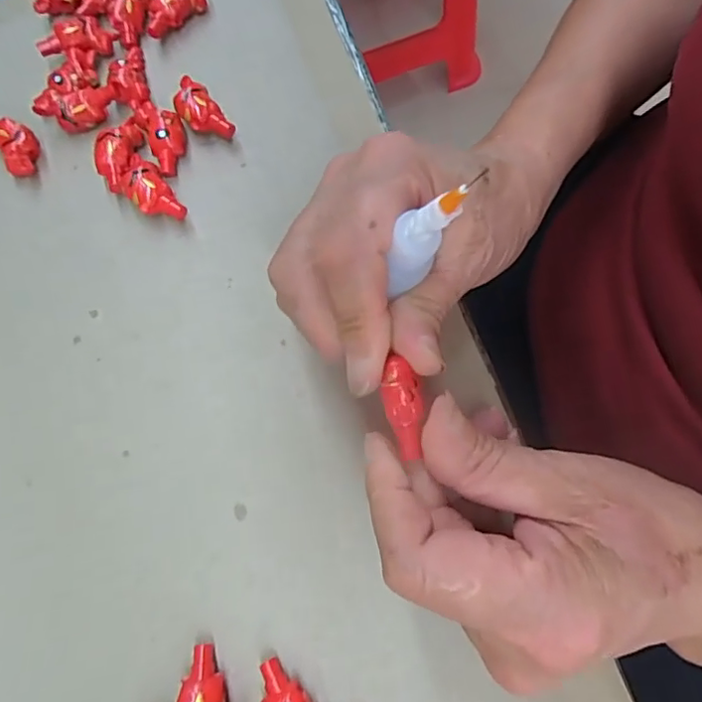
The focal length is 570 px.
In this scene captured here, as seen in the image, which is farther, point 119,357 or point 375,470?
point 119,357

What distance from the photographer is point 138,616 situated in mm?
222

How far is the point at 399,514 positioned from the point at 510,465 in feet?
0.131

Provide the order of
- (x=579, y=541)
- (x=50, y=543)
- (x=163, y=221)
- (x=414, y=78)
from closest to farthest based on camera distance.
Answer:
(x=579, y=541) → (x=50, y=543) → (x=163, y=221) → (x=414, y=78)

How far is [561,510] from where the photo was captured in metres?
0.171

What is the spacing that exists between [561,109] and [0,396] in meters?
0.271

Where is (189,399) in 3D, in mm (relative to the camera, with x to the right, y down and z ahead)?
(-68, 20, 243)

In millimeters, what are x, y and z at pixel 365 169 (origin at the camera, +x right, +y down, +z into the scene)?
(5, -59, 183)

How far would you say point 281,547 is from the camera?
226mm

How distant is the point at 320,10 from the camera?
12.03 inches

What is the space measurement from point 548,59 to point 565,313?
12.8 centimetres

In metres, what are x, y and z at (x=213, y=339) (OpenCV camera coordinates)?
(-0.059, -0.005, 0.249)

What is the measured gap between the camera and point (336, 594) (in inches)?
8.62

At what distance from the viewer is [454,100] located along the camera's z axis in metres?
1.155

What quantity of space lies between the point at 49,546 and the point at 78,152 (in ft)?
0.587

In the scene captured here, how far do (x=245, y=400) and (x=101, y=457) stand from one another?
0.203ft

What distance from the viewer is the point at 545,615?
0.491ft

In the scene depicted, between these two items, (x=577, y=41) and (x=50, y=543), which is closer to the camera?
(x=50, y=543)

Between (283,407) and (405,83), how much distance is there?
3.312 feet

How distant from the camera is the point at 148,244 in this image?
0.260 meters

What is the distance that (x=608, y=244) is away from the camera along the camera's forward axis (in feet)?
0.852

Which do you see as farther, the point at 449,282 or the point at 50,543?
the point at 50,543

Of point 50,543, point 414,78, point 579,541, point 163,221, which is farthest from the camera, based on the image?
point 414,78
